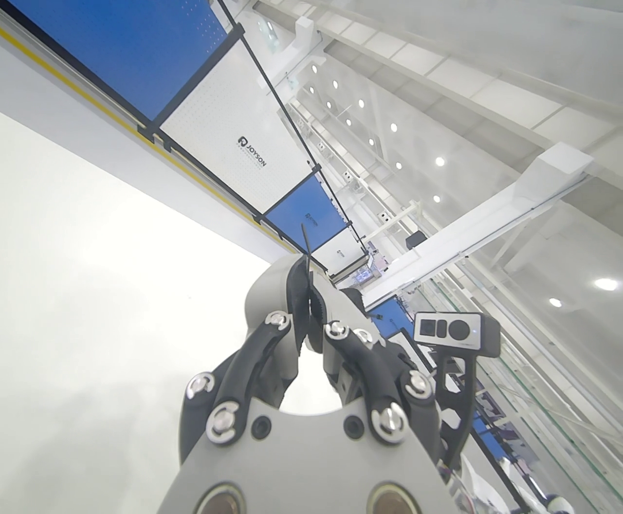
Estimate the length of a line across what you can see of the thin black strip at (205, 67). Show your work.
True span ≈ 106.0 cm
Endpoints: (145, 135), (242, 26)
Span in pixels = √((242 − 145)² + (135 − 26)²) = 146 px
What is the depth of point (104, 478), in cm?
16.0
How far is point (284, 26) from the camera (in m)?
5.140
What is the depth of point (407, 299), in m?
4.177
